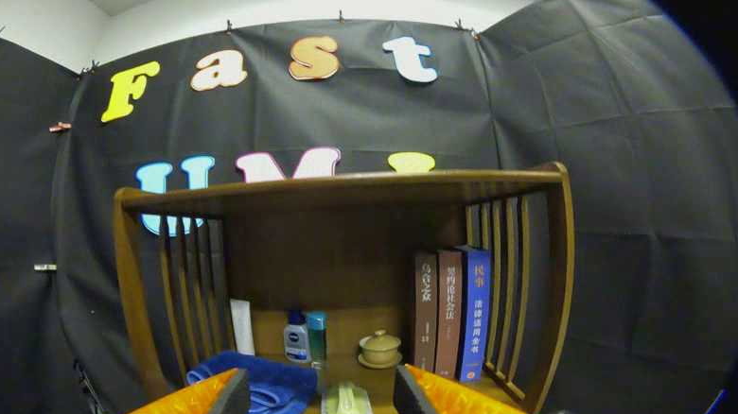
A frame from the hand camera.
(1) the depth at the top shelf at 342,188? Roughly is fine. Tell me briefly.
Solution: I'd estimate 330 mm.
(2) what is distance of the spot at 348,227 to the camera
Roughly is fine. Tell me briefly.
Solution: I'd say 660 mm.
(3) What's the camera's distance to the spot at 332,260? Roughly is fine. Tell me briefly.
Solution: About 648 mm.
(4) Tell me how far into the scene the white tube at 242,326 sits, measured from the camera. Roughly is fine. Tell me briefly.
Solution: Estimated at 547 mm.
